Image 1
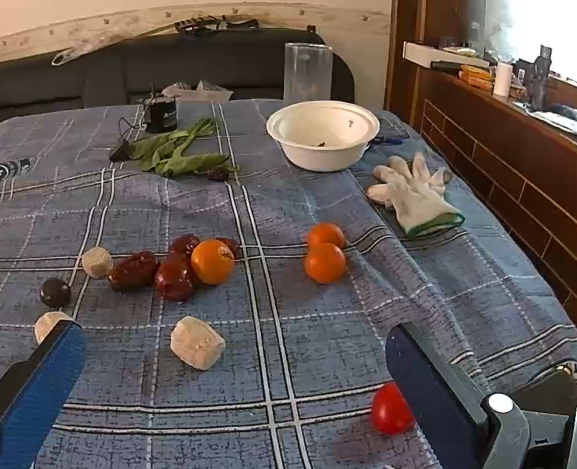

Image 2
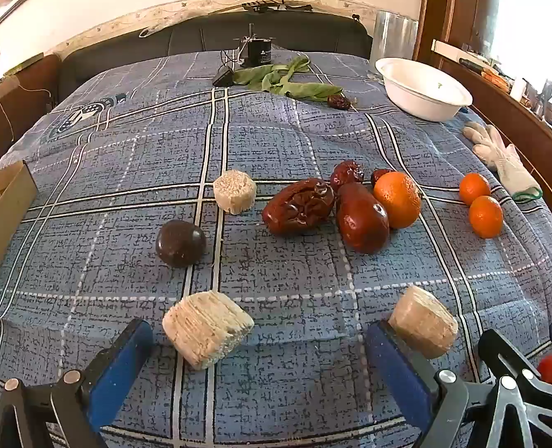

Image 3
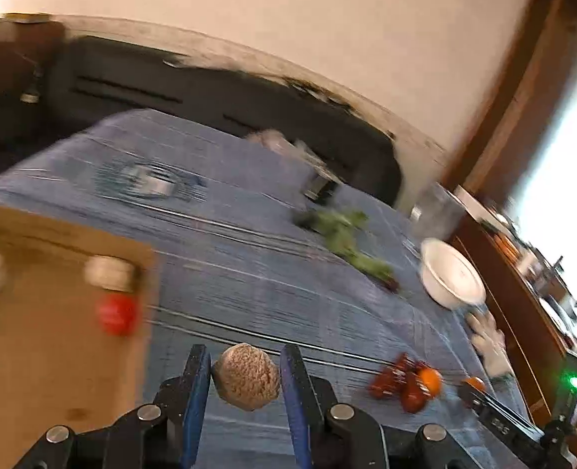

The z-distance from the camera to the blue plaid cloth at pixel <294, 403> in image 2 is 3.4 in.
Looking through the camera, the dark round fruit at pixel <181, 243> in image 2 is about 4.8 in away.
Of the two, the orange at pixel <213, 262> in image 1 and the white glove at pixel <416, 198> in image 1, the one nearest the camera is the orange.
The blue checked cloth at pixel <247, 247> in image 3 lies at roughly 14.3 in from the camera.
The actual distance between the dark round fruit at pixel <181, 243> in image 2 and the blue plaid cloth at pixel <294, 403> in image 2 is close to 3.7 in.
